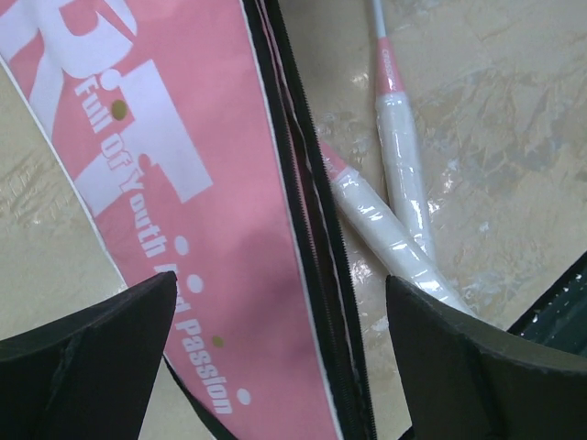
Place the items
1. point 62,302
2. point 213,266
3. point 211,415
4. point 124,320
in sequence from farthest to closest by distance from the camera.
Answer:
point 62,302
point 211,415
point 213,266
point 124,320

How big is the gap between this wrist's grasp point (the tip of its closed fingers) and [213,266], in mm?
66

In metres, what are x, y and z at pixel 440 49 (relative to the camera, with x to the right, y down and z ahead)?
(0.109, -0.133, 0.273)

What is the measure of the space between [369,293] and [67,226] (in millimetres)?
227

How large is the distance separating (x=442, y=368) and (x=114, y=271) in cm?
24.1

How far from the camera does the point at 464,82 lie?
27.4cm

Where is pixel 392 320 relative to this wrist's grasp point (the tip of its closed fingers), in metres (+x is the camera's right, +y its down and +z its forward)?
(0.044, 0.013, -0.010)

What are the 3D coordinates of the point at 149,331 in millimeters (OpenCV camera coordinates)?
(-51, 37, 121)

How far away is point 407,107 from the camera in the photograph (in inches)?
9.81

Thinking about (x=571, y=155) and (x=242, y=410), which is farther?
(x=571, y=155)

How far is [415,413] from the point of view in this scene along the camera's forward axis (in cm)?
11.1

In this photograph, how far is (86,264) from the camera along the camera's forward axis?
0.26m

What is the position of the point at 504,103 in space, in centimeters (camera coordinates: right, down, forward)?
(16.0, -9.3, 27.5)

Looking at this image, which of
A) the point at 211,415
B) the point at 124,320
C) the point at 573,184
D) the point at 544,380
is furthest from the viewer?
the point at 573,184

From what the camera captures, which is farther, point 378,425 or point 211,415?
point 378,425

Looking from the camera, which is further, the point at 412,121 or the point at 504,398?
the point at 412,121

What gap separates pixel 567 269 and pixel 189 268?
28.4cm

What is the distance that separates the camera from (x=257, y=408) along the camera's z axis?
21.3 centimetres

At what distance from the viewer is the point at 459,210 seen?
27.3cm

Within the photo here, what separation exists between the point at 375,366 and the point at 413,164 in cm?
15.2

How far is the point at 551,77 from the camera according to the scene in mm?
277

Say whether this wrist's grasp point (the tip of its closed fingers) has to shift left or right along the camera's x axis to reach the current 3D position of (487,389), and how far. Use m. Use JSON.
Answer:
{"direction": "right", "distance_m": 0.045}

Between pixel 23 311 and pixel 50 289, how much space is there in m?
0.03

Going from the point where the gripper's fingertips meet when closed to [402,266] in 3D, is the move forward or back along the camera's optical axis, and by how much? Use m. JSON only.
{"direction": "forward", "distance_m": 0.081}

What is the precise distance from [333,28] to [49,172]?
0.24 m

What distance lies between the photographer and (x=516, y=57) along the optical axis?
276 millimetres

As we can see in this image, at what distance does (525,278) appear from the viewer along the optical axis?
27.6 centimetres
